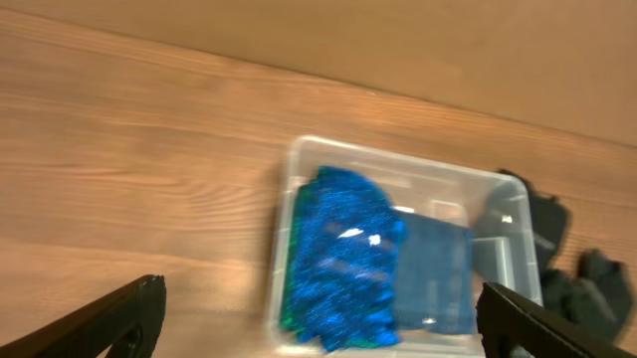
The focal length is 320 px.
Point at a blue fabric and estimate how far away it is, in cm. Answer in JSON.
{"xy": [434, 302], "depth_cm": 49.5}
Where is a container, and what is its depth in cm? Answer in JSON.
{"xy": [472, 198], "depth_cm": 60.1}
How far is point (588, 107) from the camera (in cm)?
71.5
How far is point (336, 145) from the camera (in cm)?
46.5
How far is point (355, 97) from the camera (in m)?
0.671
